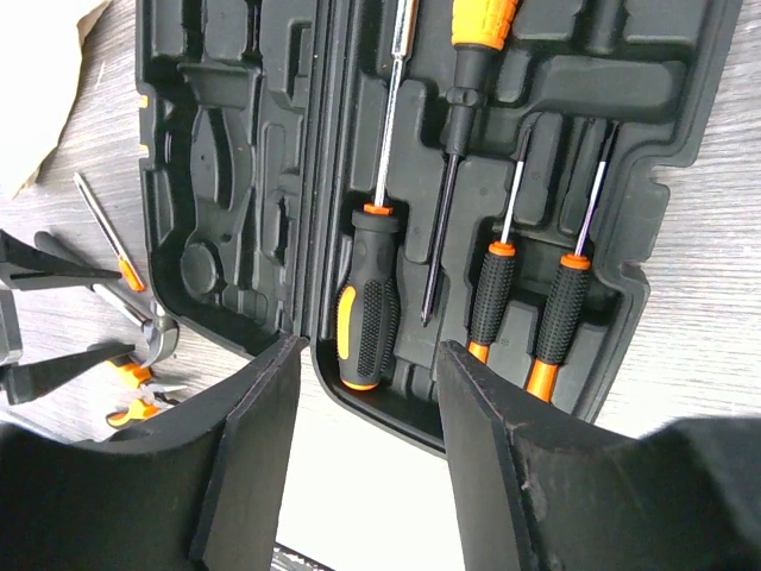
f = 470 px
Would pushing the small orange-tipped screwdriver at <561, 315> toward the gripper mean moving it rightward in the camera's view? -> no
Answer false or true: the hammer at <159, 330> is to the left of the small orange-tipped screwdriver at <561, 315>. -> true
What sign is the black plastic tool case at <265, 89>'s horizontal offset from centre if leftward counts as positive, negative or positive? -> positive
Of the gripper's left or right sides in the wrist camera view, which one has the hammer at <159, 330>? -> left
